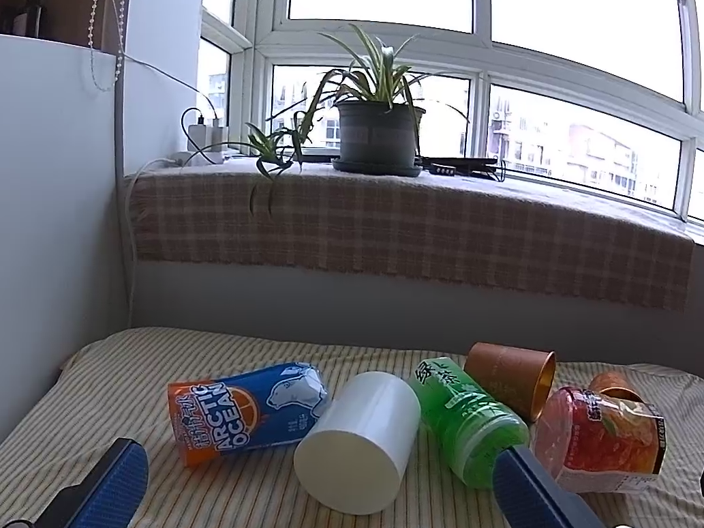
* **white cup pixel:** (x=360, y=445)
